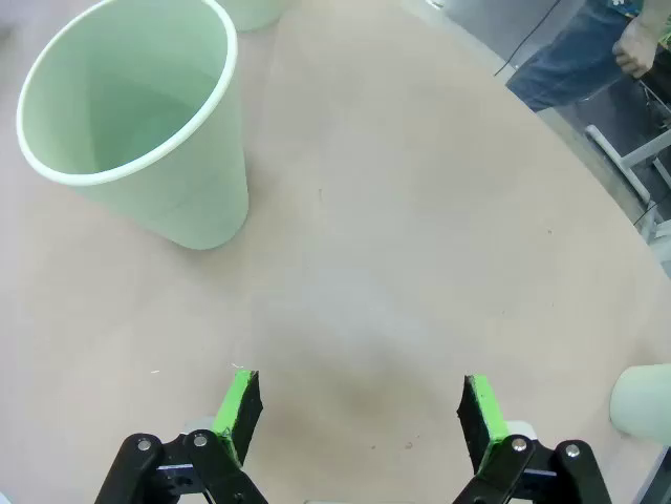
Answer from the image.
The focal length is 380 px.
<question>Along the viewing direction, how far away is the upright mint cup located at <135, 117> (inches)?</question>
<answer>6.7</answer>
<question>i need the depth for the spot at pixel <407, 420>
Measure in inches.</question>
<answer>9.9</answer>
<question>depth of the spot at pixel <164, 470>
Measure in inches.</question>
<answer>3.2</answer>
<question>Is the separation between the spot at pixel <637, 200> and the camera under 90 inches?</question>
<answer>Yes.</answer>
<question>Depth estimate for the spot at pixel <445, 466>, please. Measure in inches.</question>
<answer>9.7</answer>
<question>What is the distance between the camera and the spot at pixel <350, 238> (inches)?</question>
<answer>10.5</answer>
